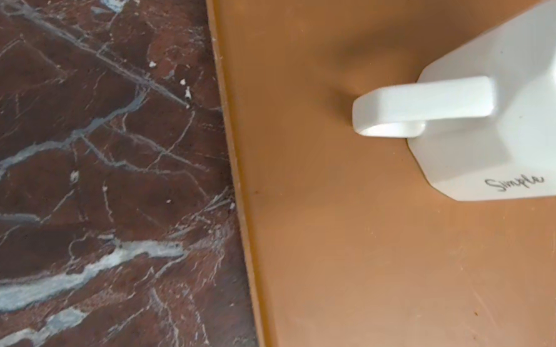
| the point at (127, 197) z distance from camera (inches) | 8.7 |
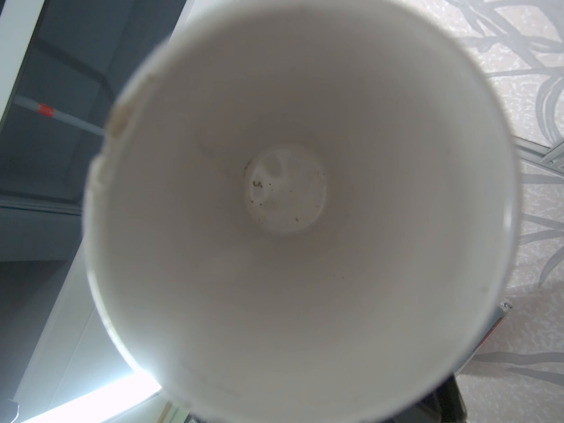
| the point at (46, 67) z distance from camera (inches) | 63.9 |
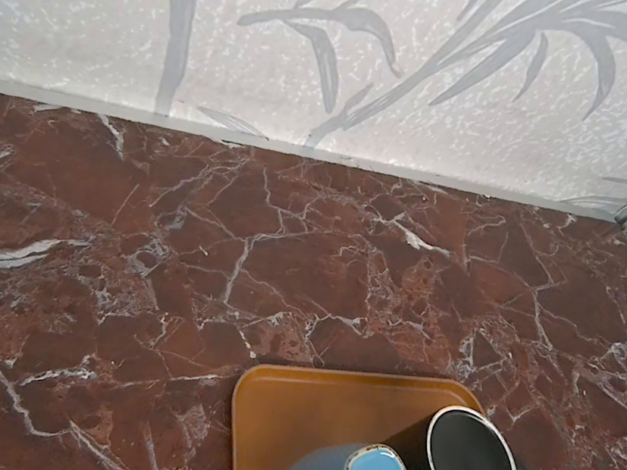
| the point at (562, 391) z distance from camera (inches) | 24.9 |
